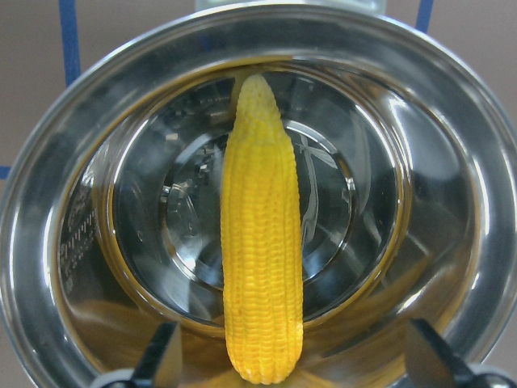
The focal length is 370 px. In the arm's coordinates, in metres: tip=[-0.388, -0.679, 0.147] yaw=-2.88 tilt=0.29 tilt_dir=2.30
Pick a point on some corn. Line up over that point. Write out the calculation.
Corn: at (261, 234)
Where the gripper would land: (270, 265)
Error right in the picture ≈ -0.005 m
Error up in the picture ≈ 0.020 m
Picture right, in the arm's axes = (cos(yaw), sin(yaw)) = (cos(-2.88), sin(-2.88)) = (-0.966, -0.259)
Picture up, in the arm's axes = (-sin(yaw), cos(yaw)) = (0.259, -0.966)
Move = error right × picture right + error up × picture up = -0.005 × (-0.966, -0.259) + 0.020 × (0.259, -0.966) = (0.010, -0.018) m
Target = tip + move = (-0.388, -0.679) + (0.010, -0.018) = (-0.378, -0.697) m
Distance to move = √(0.010² + (-0.018)²) = 0.021 m
Lined up before moving (within 0.02 m)? 0.021 ≥ 0.02, so no
